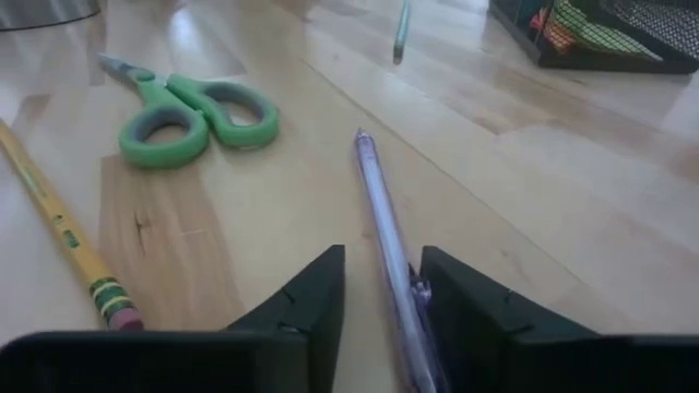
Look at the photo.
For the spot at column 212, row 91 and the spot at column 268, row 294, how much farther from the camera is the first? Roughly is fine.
From the viewpoint, the spot at column 212, row 91 is farther than the spot at column 268, row 294 by approximately 81 mm.

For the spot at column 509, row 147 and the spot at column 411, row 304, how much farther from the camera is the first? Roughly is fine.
From the viewpoint, the spot at column 509, row 147 is farther than the spot at column 411, row 304 by approximately 58 mm.

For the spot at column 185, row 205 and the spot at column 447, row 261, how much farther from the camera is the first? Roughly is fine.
From the viewpoint, the spot at column 185, row 205 is farther than the spot at column 447, row 261 by approximately 24 mm.

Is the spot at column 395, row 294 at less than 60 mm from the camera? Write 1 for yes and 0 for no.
0

